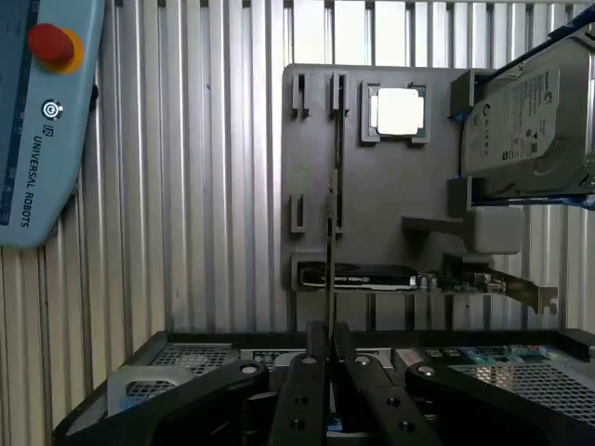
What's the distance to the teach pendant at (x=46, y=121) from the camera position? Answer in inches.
11.8
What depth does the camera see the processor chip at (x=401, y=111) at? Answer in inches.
13.0
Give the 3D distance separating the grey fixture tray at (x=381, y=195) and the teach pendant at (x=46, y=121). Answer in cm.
29.7
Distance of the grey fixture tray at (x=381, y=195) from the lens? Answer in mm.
346
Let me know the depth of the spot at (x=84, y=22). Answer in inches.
11.7
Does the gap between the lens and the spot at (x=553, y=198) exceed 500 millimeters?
nope
